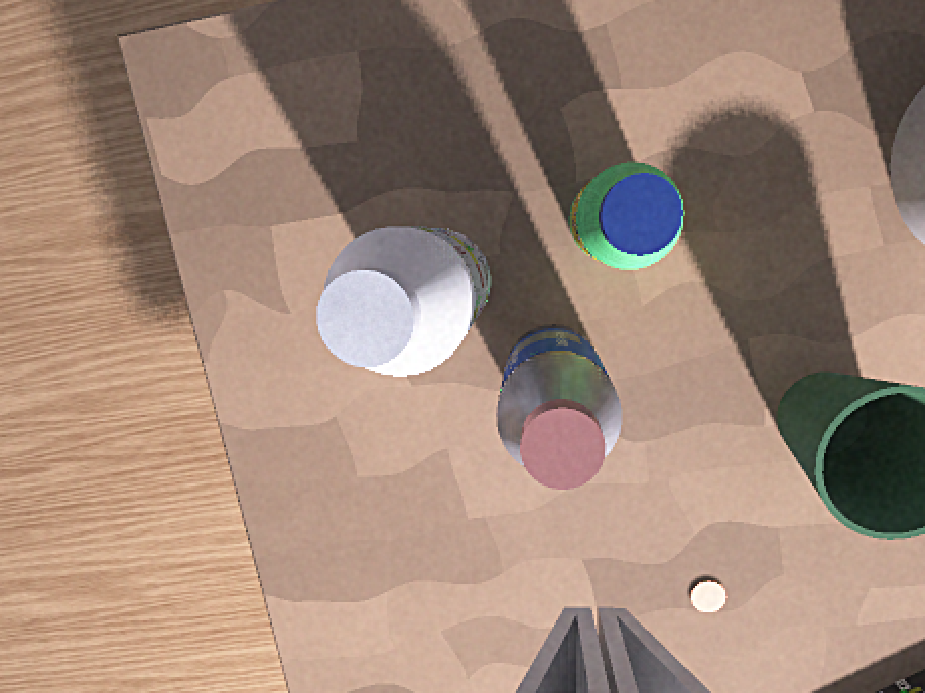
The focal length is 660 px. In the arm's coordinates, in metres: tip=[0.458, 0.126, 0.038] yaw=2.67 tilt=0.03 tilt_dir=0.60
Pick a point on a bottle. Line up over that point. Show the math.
Bottle: at (557, 399)
Where the gripper would land: (560, 415)
Gap right in the image ≈ -0.001 m
Gap up in the image ≈ 0.002 m
Image right, in the arm's axes = (cos(yaw), sin(yaw)) = (cos(2.67), sin(2.67)) = (-0.891, 0.454)
Image up, in the arm's axes = (-sin(yaw), cos(yaw)) = (-0.454, -0.891)
Move = gap right * image right + gap up * image up = -0.001 * (-0.891, 0.454) + 0.002 * (-0.454, -0.891) = (0.000, -0.002) m
Goal = tip + move = (0.458, 0.126) + (0.000, -0.002) = (0.458, 0.124) m
Distance to move = sqrt(0.000^2 + (-0.002)^2) = 0.002 m
Lined up already (within 0.02 m)? 0.002 < 0.02, so yes
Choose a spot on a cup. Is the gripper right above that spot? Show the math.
Cup: at (881, 452)
Where the gripper would land: (560, 415)
Gap right in the image ≈ 0.167 m
Gap up in the image ≈ -0.051 m
Image right, in the arm's axes = (cos(yaw), sin(yaw)) = (cos(2.67), sin(2.67)) = (-0.891, 0.454)
Image up, in the arm's axes = (-sin(yaw), cos(yaw)) = (-0.454, -0.891)
Move = gap right * image right + gap up * image up = 0.167 * (-0.891, 0.454) + (-0.051) * (-0.454, -0.891) = (-0.126, 0.121) m
Goal = tip + move = (0.458, 0.126) + (-0.126, 0.121) = (0.332, 0.247) m
Distance to move = sqrt((-0.126)^2 + 0.121^2) = 0.175 m
Lined up (within 0.02 m)? 0.175 >= 0.02, so no
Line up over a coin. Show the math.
Coin: at (708, 595)
Where the gripper would land: (560, 415)
Gap right in the image ≈ 0.089 m
Gap up in the image ≈ -0.144 m
Image right, in the arm's axes = (cos(yaw), sin(yaw)) = (cos(2.67), sin(2.67)) = (-0.891, 0.454)
Image up, in the arm's axes = (-sin(yaw), cos(yaw)) = (-0.454, -0.891)
Move = gap right * image right + gap up * image up = 0.089 * (-0.891, 0.454) + (-0.144) * (-0.454, -0.891) = (-0.014, 0.169) m
Goal = tip + move = (0.458, 0.126) + (-0.014, 0.169) = (0.444, 0.295) m
Distance to move = sqrt((-0.014)^2 + 0.169^2) = 0.170 m
Lined up already (within 0.02 m)? 0.170 >= 0.02, so no
